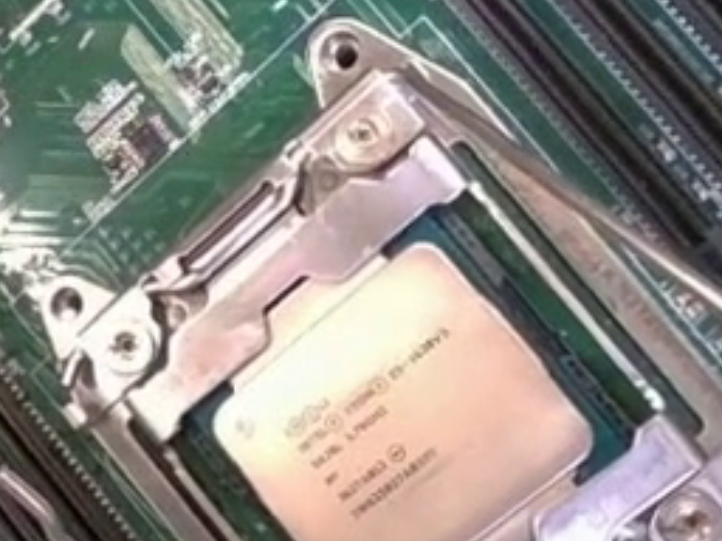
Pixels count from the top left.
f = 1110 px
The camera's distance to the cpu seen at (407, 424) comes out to 15.7 centimeters.
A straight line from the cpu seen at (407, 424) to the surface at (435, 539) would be 1.7 centimeters long.
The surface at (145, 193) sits 17.2 centimeters from the camera.
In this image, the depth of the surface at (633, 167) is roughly 16.2 centimeters.
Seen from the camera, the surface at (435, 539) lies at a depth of 15.7 centimeters.
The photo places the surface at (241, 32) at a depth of 17.1 centimeters.
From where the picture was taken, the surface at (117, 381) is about 16.7 centimeters away.
